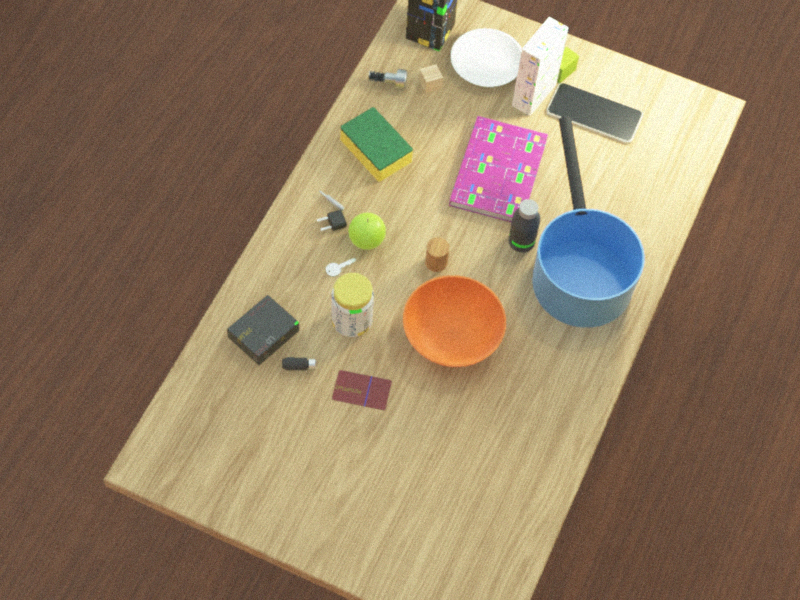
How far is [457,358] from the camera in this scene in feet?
7.676

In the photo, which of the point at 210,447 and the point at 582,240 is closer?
the point at 210,447

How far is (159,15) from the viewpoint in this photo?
366.7cm

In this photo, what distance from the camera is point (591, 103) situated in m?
2.600

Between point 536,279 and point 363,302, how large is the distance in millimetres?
298

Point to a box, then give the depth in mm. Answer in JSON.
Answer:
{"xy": [539, 66], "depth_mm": 2471}

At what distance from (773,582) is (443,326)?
42.29 inches

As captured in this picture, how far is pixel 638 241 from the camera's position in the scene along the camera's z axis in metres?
2.360

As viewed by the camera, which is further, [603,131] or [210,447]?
[603,131]

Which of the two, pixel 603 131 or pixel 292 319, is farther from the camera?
pixel 603 131

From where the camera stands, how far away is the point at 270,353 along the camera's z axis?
7.639 feet

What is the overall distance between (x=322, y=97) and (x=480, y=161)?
44.15 inches

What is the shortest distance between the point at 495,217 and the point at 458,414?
37.2 centimetres

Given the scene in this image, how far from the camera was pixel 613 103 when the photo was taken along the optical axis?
2.602 m

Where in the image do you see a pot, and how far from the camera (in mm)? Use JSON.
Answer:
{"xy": [585, 256], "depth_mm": 2447}

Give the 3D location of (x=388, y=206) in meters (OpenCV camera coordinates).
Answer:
(-0.019, -0.157, 2.485)

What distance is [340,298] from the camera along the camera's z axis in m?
2.276

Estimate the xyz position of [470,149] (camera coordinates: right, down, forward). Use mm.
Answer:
(121, -258, 2530)

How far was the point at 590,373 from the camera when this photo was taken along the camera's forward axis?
2344 mm
